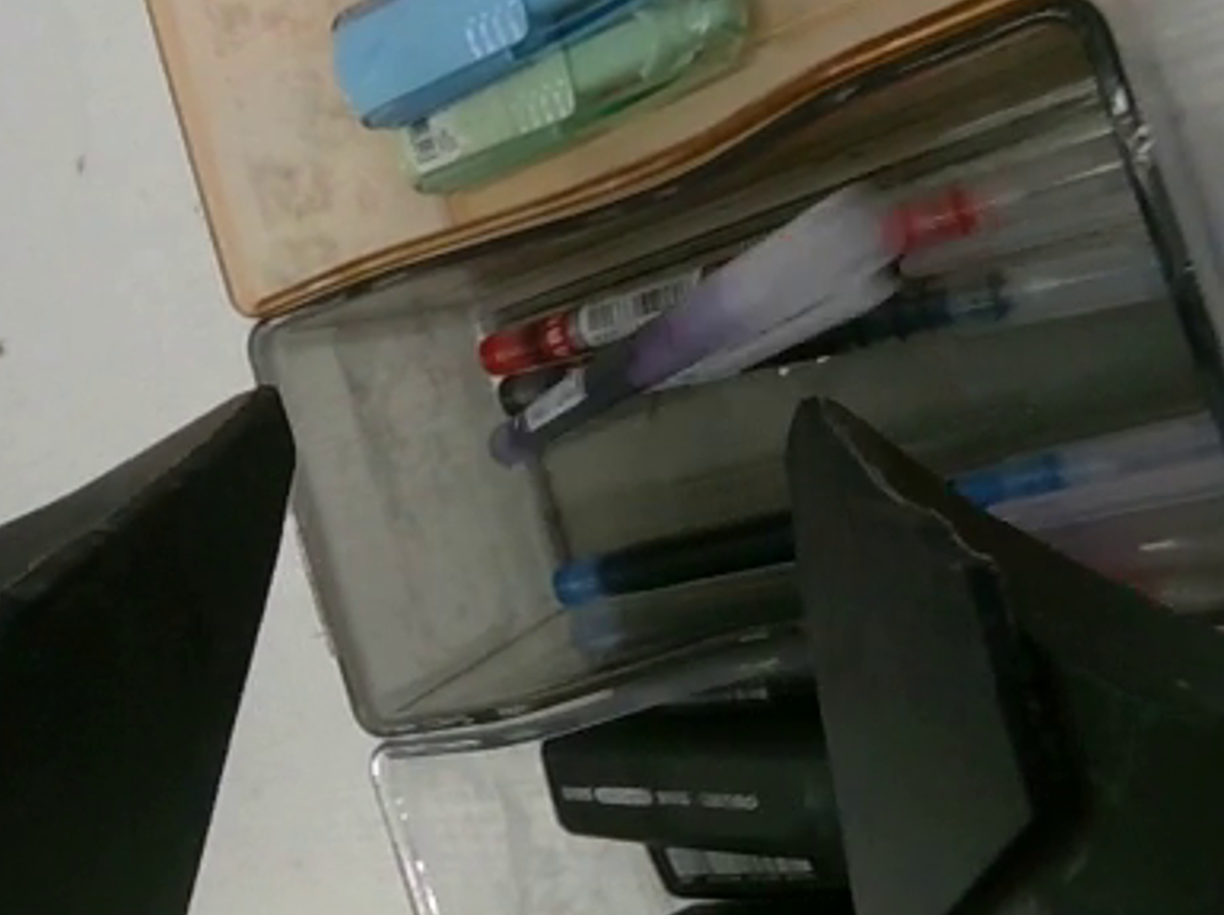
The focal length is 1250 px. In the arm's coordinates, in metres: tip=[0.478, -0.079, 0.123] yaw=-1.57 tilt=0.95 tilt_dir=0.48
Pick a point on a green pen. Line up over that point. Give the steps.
Green pen: at (669, 46)
Going straight down, the gripper lands at: (845, 342)
Offset right in the picture: about -0.034 m
Offset up in the picture: about 0.056 m
Picture right, in the arm's axes = (cos(yaw), sin(yaw)) = (cos(-1.57), sin(-1.57)) = (0.001, -1.000)
Picture up, in the arm's axes = (-sin(yaw), cos(yaw)) = (1.000, 0.001)
Move = offset right * picture right + offset up * picture up = -0.034 * (0.001, -1.000) + 0.056 * (1.000, 0.001) = (0.056, 0.034) m
New position = tip + move = (0.478, -0.079) + (0.056, 0.034) = (0.534, -0.045) m
Distance to move = sqrt(0.056^2 + 0.034^2) = 0.066 m
Already lined up (within 0.02 m)? 0.066 >= 0.02, so no
